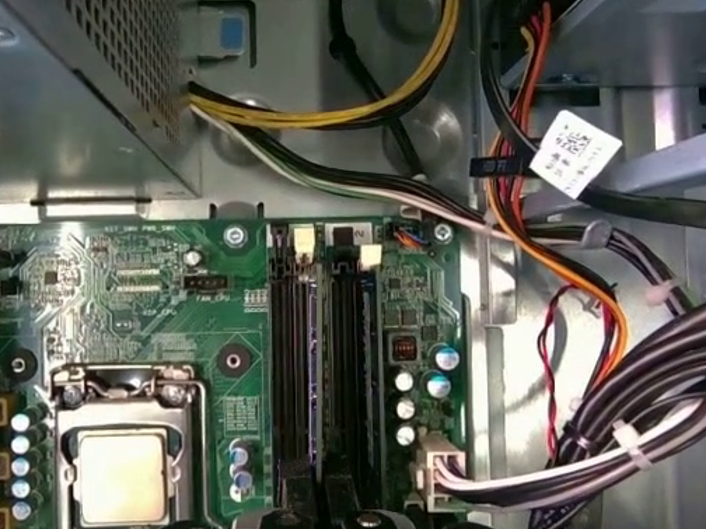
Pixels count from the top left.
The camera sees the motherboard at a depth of 189mm.
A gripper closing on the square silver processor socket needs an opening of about 31mm.
